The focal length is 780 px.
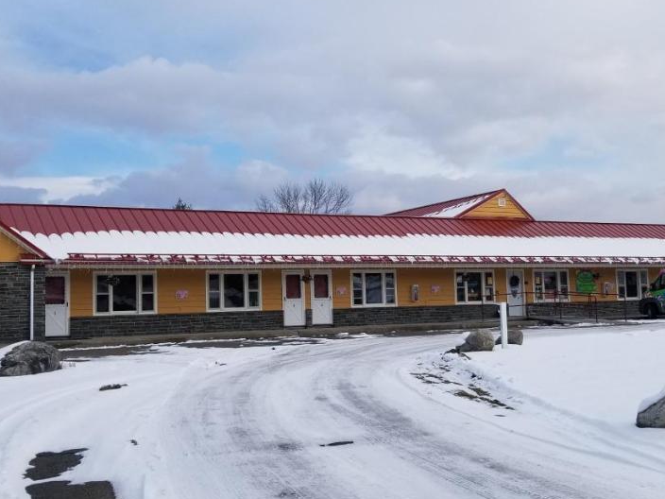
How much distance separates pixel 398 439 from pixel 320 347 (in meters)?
12.8

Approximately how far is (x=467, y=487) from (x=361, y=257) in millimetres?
23942

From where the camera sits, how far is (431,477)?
20.8ft

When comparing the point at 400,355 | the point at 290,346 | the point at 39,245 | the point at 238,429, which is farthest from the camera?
the point at 39,245

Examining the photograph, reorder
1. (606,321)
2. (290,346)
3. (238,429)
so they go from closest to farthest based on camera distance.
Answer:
(238,429), (290,346), (606,321)

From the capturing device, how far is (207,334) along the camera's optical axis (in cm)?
2729

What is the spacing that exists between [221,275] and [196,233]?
5.93ft

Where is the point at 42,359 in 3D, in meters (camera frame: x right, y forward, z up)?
(-5.46, 15.16, -2.08)

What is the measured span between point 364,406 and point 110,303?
18537mm

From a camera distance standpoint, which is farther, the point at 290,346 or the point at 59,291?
the point at 59,291

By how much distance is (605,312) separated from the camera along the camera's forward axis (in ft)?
116

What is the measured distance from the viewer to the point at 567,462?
672 cm

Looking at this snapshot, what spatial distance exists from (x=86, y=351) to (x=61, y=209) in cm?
926

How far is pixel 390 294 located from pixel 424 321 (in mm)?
1819

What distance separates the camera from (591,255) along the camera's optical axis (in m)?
34.9

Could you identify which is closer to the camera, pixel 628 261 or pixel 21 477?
pixel 21 477

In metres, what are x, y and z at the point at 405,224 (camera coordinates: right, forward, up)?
(3.25, 34.39, 1.11)

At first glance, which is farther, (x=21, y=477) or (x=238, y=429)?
(x=238, y=429)

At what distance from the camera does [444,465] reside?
22.2 feet

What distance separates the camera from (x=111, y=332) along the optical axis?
26.8 m

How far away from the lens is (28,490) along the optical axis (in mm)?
6388

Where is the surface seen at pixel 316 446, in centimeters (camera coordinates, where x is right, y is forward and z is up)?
(-15, 781, -197)

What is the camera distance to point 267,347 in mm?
21332
